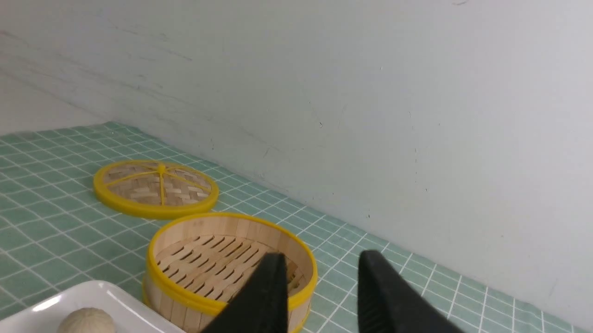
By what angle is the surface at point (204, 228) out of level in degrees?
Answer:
72
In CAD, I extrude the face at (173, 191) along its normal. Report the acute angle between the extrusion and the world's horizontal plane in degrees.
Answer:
79
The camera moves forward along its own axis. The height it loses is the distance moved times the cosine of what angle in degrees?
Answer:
71
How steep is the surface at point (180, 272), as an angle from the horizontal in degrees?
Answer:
6
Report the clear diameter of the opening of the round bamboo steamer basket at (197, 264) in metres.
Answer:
0.217
